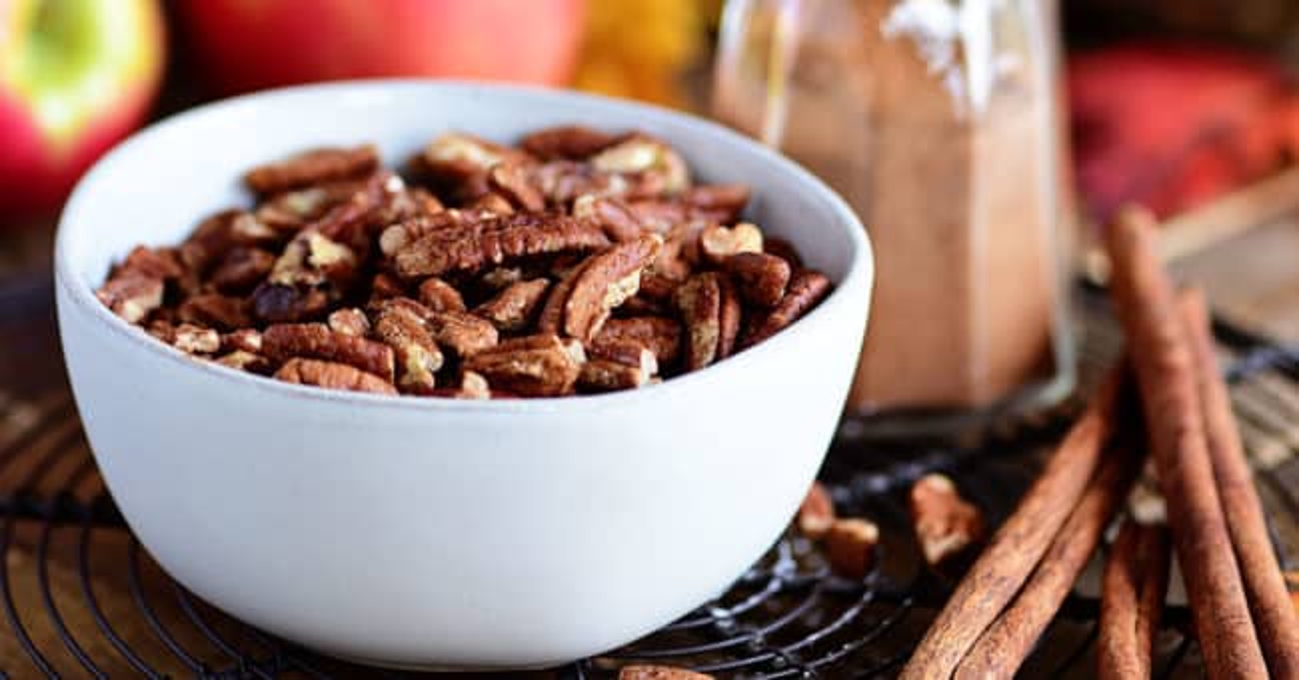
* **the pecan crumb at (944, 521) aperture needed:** 1.1 cm
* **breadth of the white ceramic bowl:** 10.7 cm
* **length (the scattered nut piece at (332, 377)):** 1.7 cm
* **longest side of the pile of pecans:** 11.0 cm
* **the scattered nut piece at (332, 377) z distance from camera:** 32.3 cm
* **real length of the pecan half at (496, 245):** 3.1 cm
